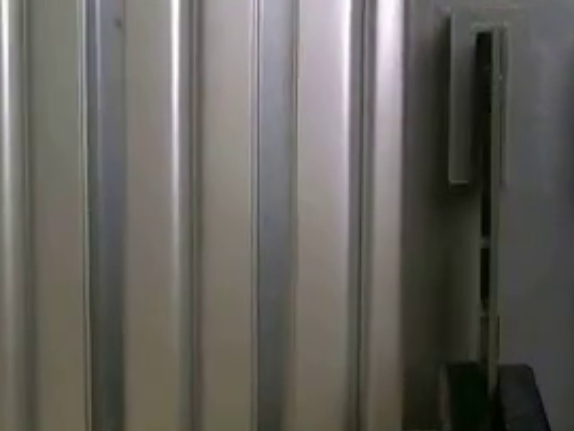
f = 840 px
Estimate the camera's range to the grey holder at <555, 274>.
[A] 8.4 centimeters [B] 3.9 centimeters [C] 18.4 centimeters
C

The point at <294, 219> is how far from the camera?
[A] 10.7 centimeters [B] 5.7 centimeters [C] 19.8 centimeters
C

Range to the point at <156, 160>?
[A] 11.8 centimeters [B] 34.4 centimeters [C] 20.2 centimeters
C

How far does the point at <83, 196> lie from the point of view of this shot?
[A] 11.1 centimeters [B] 20.5 centimeters
B

How distant is the grey holder at <555, 274> from the point at <232, 107>?
[A] 8.4 centimeters [B] 13.5 centimeters
A

Looking at this photo, what's the depth of the point at <232, 107>?
[A] 19.8 centimeters [B] 9.2 centimeters
A

The point at <115, 28> — depth?
[A] 20.1 centimeters [B] 40.6 centimeters
A

